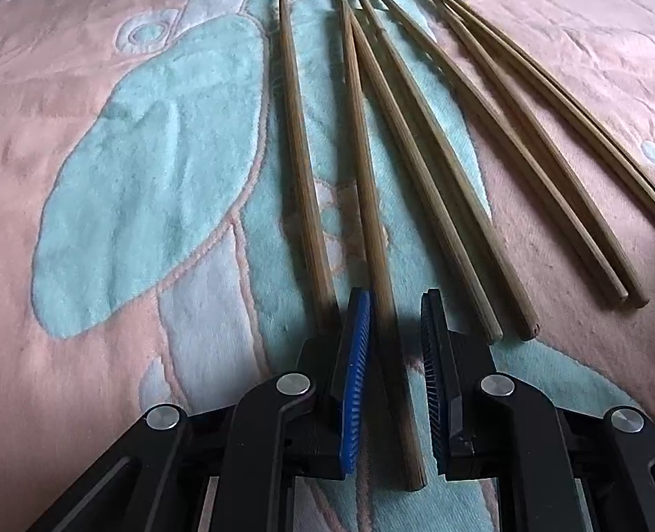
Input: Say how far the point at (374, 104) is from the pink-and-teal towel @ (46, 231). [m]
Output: Approx. 0.152 meters.
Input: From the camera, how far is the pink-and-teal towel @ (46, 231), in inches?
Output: Approx. 5.7 inches.
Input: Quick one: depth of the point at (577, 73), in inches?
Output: Approx. 7.6 inches.
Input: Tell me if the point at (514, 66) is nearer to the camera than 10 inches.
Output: Yes.
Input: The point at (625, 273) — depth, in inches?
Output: Approx. 5.1 inches.
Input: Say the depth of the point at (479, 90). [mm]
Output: Approx. 186 millimeters.
